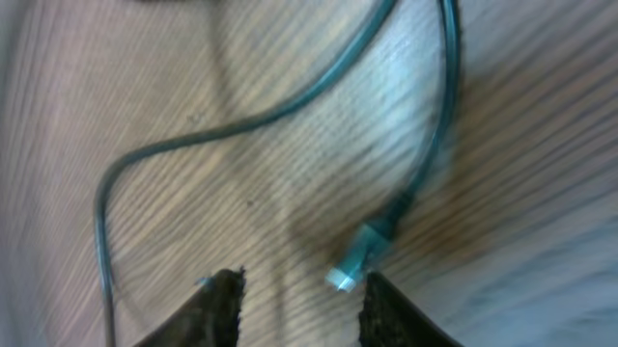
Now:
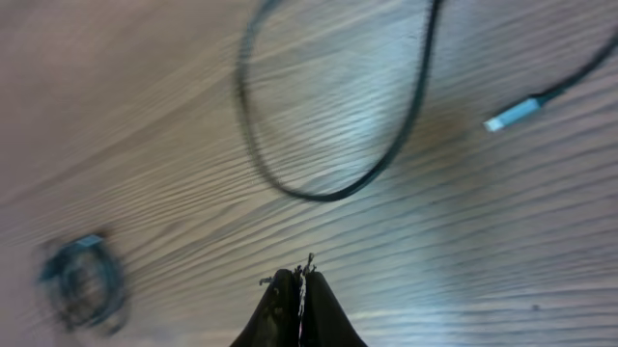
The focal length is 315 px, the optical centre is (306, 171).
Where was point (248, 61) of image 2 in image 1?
[112, 262]
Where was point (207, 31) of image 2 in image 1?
[71, 235]
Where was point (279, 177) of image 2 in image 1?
out of view
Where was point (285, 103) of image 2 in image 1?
[159, 307]
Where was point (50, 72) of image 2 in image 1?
out of view
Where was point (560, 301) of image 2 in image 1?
out of view
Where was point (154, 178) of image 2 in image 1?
out of view
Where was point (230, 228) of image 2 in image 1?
out of view
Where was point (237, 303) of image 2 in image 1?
out of view
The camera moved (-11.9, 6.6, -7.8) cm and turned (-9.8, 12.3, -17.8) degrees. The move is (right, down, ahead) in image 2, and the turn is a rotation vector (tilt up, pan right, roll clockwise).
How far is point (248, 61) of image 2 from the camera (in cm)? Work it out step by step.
In image 1: (112, 262)
Lens distortion: small
With the camera's turn undone = (112, 262) rotated by (9.8, -12.3, 17.8) degrees = (-6, 133)
Shift in x = -6 - 248 = -254 px
Pixels from centre = -6 - 306 = -312 px
Depth = (focal length * move right - pixels from centre * move ahead) / shift = (315 * (-11.9) - (-312) * (-7.8)) / (-254) = (-3748.5 - 2433.6) / (-254) = -6182.1 / (-254) = 24.3 cm
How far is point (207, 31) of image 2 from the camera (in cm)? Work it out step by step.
In image 1: (71, 235)
Lens distortion: small
With the camera's turn undone = (71, 235) rotated by (9.8, -12.3, 17.8) degrees = (-58, 86)
Shift in x = -58 - 207 = -265 px
Pixels from centre = -58 - 306 = -364 px
Depth = (focal length * move right - pixels from centre * move ahead) / shift = (315 * (-11.9) - (-364) * (-7.8)) / (-265) = (-3748.5 - 2839.2) / (-265) = -6587.7 / (-265) = 24.9 cm
